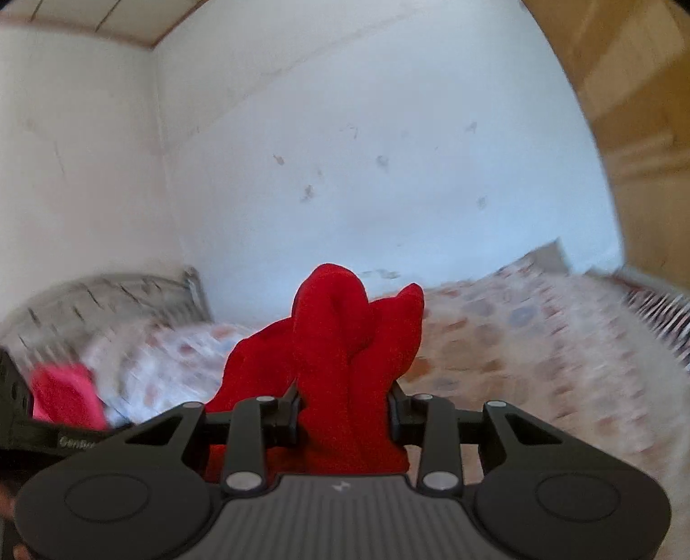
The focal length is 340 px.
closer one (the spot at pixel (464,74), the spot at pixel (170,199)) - The spot at pixel (464,74)
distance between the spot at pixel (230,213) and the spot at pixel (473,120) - 4.3 feet
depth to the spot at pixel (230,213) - 5.8 feet
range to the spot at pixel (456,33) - 3.8 feet
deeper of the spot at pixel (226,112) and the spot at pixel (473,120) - The spot at pixel (226,112)
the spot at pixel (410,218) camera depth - 4.6 feet
